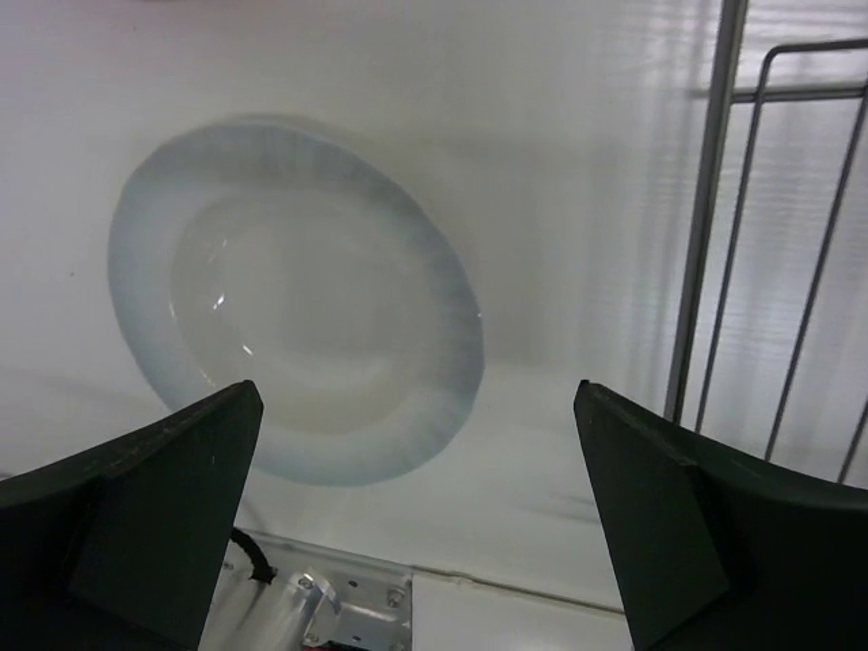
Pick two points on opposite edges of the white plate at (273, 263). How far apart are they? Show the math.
Actual size: about 19.4 cm
Edges: (123, 190), (466, 414)
Size in the image = sqrt((466 - 123)^2 + (414 - 190)^2) = 410 px
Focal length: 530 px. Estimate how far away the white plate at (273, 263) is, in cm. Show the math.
Distance from the camera = focal length * actual size / size in the image = 530 * 19.4 / 410 = 25.1 cm
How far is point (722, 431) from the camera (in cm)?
25.2
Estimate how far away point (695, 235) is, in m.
0.216
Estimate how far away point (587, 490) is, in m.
0.286
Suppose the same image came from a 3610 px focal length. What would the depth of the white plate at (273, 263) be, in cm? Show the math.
Distance from the camera = focal length * actual size / size in the image = 3610 * 19.4 / 410 = 170.8 cm
